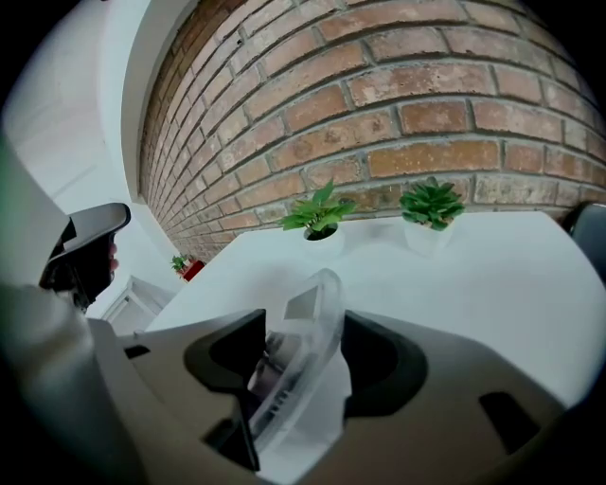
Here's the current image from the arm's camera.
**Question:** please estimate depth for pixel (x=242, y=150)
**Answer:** 27.9 centimetres

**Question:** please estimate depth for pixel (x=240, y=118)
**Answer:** 23.2 centimetres

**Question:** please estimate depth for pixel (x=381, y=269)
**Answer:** 16.4 centimetres

